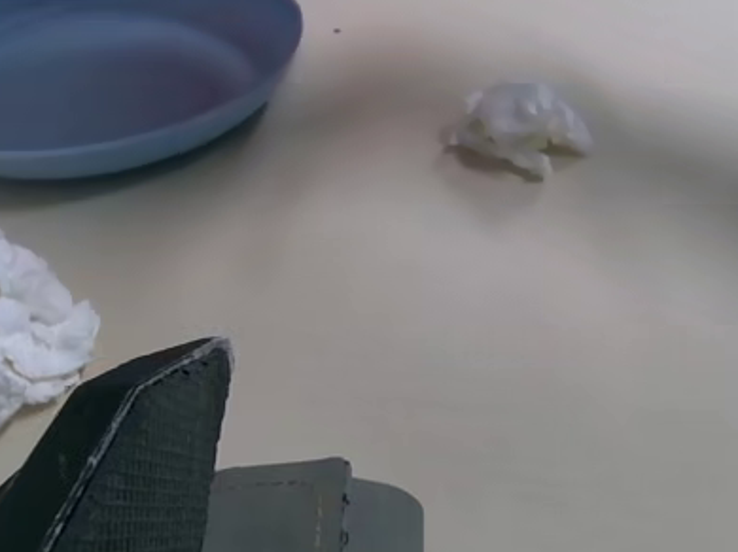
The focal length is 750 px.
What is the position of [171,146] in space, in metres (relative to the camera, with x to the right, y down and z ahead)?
(-0.078, -0.051, 0.302)

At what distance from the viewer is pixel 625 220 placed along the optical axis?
273mm

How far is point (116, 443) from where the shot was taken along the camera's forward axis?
0.070 meters

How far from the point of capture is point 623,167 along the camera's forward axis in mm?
299

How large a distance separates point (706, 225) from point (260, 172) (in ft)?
0.573

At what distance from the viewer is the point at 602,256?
0.847 ft

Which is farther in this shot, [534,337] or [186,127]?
[186,127]

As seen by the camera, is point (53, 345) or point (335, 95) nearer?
point (53, 345)

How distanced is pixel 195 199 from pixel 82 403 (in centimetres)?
22.6

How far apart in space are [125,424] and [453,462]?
0.457 ft

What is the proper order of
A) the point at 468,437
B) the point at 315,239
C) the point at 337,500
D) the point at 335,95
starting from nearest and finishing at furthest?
the point at 337,500, the point at 468,437, the point at 315,239, the point at 335,95

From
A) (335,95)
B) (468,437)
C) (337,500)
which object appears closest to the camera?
(337,500)

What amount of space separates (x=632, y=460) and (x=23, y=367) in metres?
0.174

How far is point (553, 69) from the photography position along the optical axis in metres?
0.362

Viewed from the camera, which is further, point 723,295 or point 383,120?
point 383,120

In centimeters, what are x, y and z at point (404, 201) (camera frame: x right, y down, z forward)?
(1.4, -2.9, 28.9)

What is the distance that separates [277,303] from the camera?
24.9 cm

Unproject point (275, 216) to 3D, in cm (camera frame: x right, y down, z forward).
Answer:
(-3.5, -2.2, 28.5)

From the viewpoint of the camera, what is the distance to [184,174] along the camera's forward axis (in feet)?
1.005

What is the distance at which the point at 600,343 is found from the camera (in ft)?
0.742

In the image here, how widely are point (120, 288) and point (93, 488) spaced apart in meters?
0.203

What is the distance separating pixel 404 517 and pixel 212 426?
3.16 inches

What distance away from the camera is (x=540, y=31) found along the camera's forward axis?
15.35 inches
